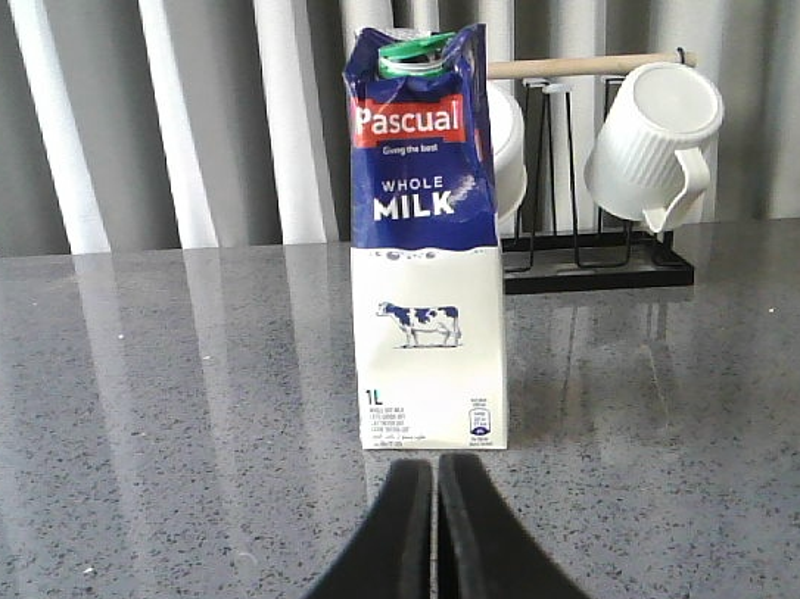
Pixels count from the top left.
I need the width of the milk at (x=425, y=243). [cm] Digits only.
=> 6.5
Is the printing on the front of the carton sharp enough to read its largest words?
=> Yes, the large words are readable.
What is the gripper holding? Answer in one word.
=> Nothing
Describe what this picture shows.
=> A blue and white carton of Pascual whole milk stands on a speckled grey surface, with white mugs on a black rack and pale curtains behind it.
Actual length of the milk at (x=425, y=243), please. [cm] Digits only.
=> 19.0
